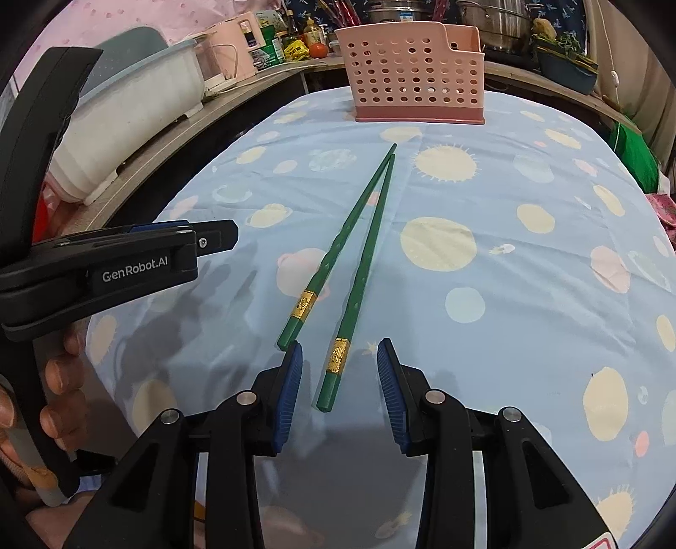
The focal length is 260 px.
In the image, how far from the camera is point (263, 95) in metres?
0.581

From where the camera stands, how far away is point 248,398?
7.6 cm

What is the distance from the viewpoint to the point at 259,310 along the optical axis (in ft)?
0.556

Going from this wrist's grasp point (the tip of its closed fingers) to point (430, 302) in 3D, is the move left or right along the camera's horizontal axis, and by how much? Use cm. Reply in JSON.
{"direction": "right", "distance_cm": 5.2}

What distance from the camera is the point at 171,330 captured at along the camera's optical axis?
177 millimetres

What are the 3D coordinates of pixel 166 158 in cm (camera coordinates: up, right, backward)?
(20.1, -27.7, -31.6)

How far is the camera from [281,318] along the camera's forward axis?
16.2cm

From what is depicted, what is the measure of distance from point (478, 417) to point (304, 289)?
12.8cm

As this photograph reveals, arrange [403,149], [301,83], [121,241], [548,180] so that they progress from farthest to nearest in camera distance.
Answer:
[301,83] > [403,149] > [548,180] > [121,241]

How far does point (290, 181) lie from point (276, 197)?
1.05 inches

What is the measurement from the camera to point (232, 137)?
60.0cm

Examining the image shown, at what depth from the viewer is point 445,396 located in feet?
0.248

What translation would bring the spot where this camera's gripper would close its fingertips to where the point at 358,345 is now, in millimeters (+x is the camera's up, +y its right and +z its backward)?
(3, 9, -12)

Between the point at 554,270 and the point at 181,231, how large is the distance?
213 mm

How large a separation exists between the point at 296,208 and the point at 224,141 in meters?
0.571

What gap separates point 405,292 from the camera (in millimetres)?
154

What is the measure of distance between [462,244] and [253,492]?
17.7 centimetres

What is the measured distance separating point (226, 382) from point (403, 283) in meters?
0.127

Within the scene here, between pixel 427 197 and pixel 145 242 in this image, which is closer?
pixel 145 242

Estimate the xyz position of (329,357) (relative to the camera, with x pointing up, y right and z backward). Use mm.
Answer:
(-41, -6, -141)

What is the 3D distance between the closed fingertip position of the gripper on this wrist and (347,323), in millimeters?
24

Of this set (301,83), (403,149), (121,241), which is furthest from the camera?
(301,83)

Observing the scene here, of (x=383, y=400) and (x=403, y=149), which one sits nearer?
(x=383, y=400)

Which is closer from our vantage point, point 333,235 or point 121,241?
point 121,241

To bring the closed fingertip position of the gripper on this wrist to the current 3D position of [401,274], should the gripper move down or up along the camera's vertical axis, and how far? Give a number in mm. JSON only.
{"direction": "up", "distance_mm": 42}

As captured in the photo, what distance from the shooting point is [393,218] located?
0.191m

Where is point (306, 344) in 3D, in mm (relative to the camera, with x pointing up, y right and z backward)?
(-35, -19, -148)
